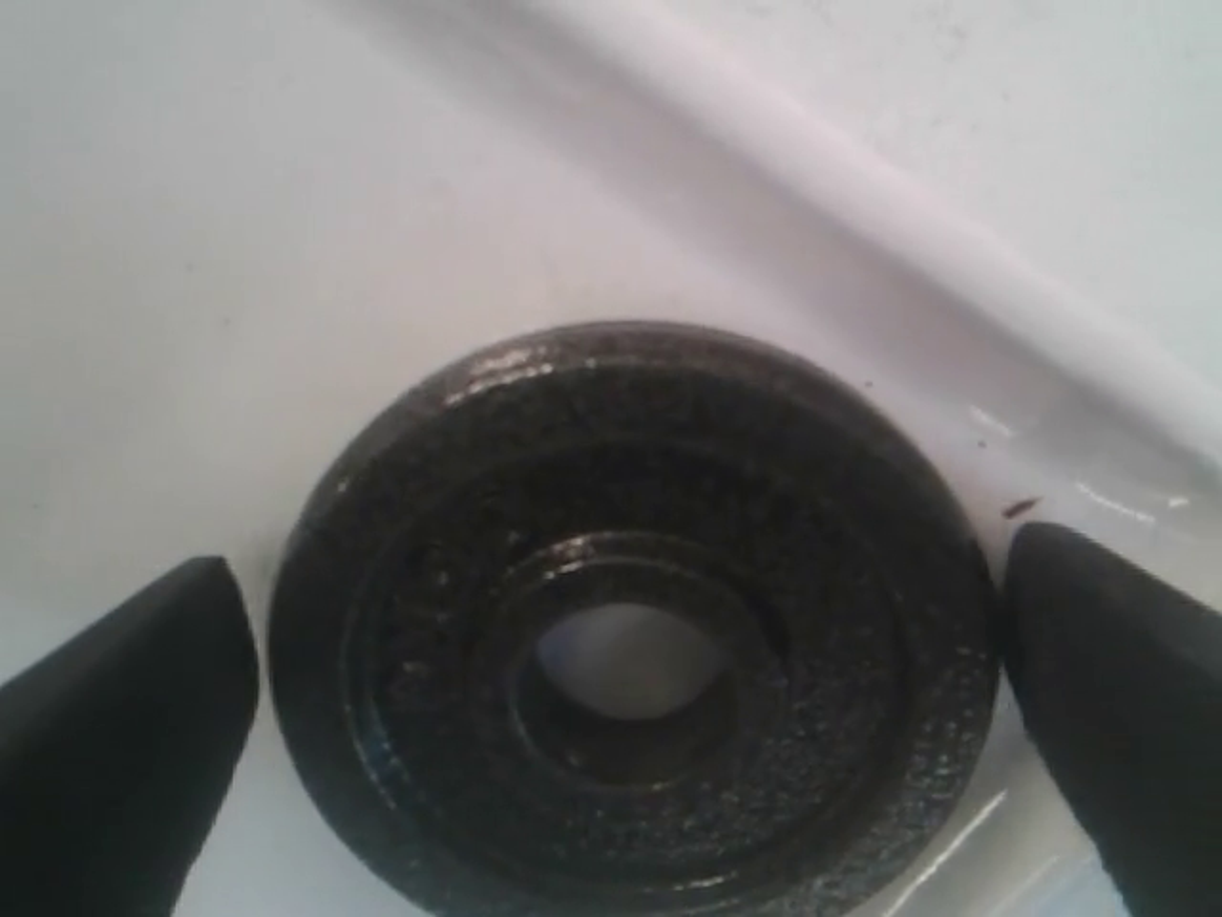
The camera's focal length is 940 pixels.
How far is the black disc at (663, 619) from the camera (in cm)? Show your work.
True size ≈ 8.1 cm
Opposite edges: (271, 623), (991, 617)
Size in pixels = √((991 - 271)² + (623 - 617)²) = 720 px
Distance from the camera = focal length · true size / size in pixels = 940 · 8.1 / 720 = 10.6 cm
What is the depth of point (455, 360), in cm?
11.2
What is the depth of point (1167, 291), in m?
0.104
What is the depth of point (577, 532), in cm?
10.3
